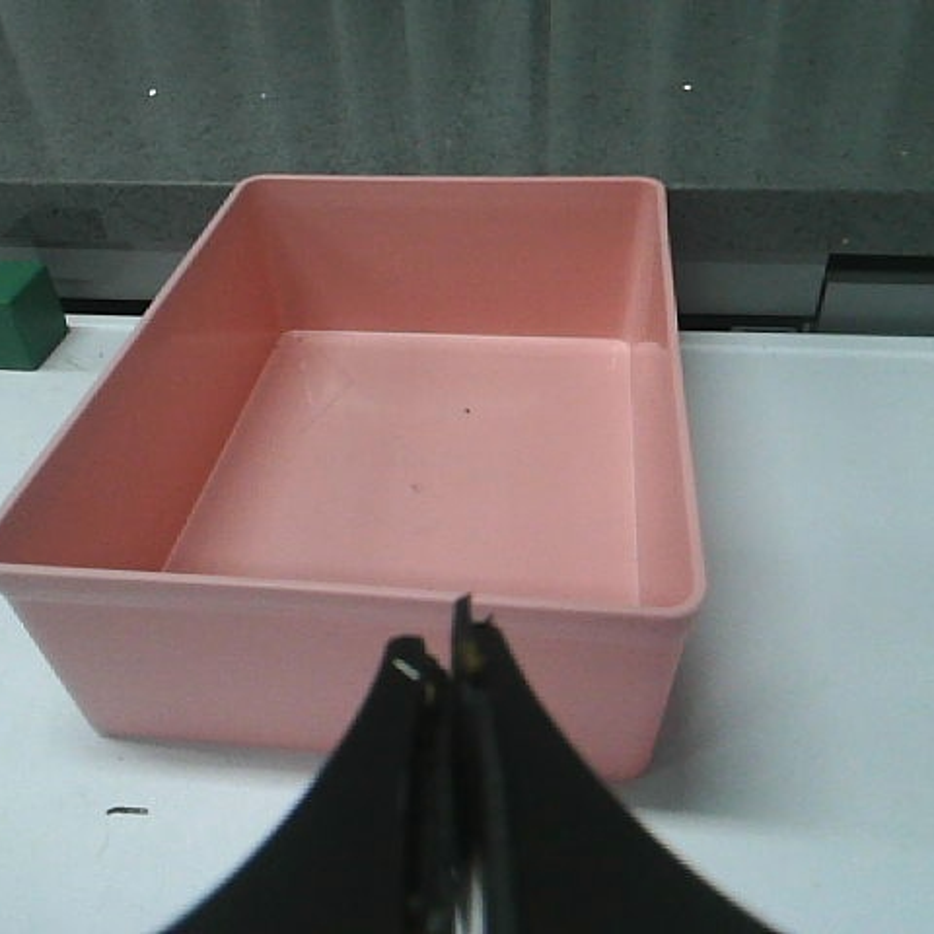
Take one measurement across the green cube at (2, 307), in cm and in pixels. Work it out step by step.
Real size ~ 6.6 cm
Opposite edges: (2, 261), (2, 368)
Apparent size = 368 - 261 = 107 px
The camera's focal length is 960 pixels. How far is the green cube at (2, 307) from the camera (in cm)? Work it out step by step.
Depth = focal length * real size / apparent size = 960 * 6.6 / 107 = 59.2 cm
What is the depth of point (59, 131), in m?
0.652
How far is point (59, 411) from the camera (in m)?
0.558
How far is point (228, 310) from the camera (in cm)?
52.2
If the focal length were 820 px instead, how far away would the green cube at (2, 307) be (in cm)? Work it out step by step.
Depth = focal length * real size / apparent size = 820 * 6.6 / 107 = 50.6 cm
